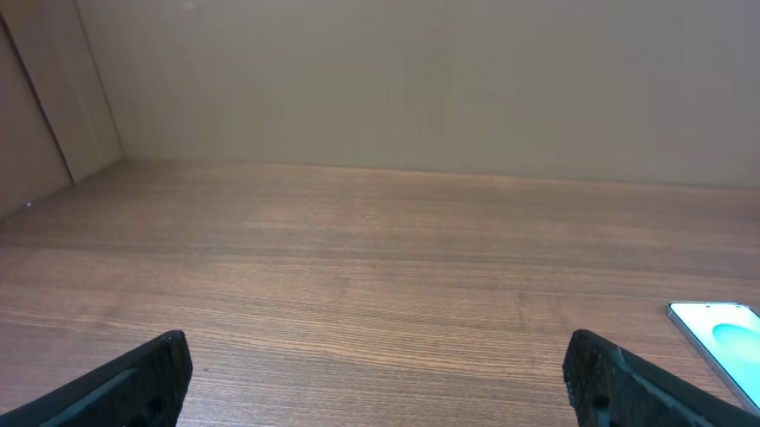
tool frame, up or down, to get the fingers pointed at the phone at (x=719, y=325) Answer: Shift down.
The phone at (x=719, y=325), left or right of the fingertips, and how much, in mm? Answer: Estimate: 289 millimeters right.
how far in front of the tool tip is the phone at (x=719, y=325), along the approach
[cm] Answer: I'd say 18.0 centimeters.
